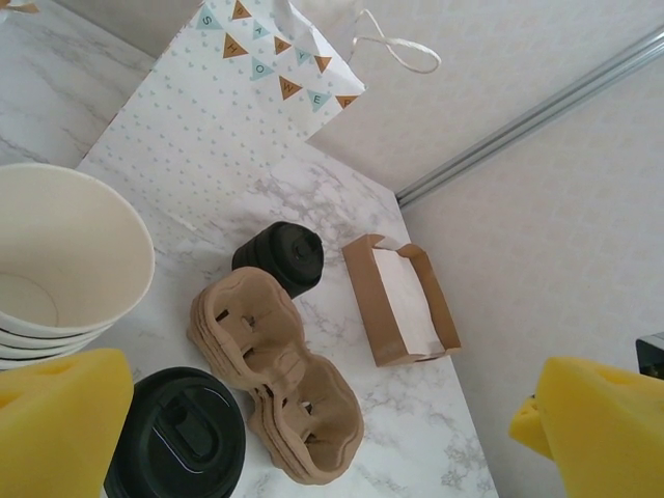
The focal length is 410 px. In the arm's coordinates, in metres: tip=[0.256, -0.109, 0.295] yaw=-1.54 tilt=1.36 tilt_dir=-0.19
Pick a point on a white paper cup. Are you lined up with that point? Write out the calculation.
White paper cup: at (77, 253)
Going straight down, the gripper lands: below the image
Gap right in the image ≈ -0.042 m
Gap up in the image ≈ 0.112 m
Image right, in the arm's axes = (cos(yaw), sin(yaw)) = (cos(-1.54), sin(-1.54)) = (0.031, -1.000)
Image up, in the arm's axes = (-sin(yaw), cos(yaw)) = (1.000, 0.031)
Move = gap right * image right + gap up * image up = -0.042 * (0.031, -1.000) + 0.112 * (1.000, 0.031) = (0.111, 0.045) m
Target = tip + move = (0.256, -0.109) + (0.111, 0.045) = (0.367, -0.064) m
Distance to move = sqrt(0.111^2 + 0.045^2) = 0.120 m
Lined up (within 0.02 m)? 0.120 >= 0.02, so no
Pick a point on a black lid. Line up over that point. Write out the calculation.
Black lid: at (181, 446)
Going straight down, the gripper lands: below the image
Gap right in the image ≈ 0.050 m
Gap up in the image ≈ 0.026 m
Image right, in the arm's axes = (cos(yaw), sin(yaw)) = (cos(-1.54), sin(-1.54)) = (0.031, -1.000)
Image up, in the arm's axes = (-sin(yaw), cos(yaw)) = (1.000, 0.031)
Move = gap right * image right + gap up * image up = 0.050 * (0.031, -1.000) + 0.026 * (1.000, 0.031) = (0.028, -0.049) m
Target = tip + move = (0.256, -0.109) + (0.028, -0.049) = (0.284, -0.158) m
Distance to move = sqrt(0.028^2 + (-0.049)^2) = 0.056 m
Already lined up (within 0.02 m)? 0.056 >= 0.02, so no
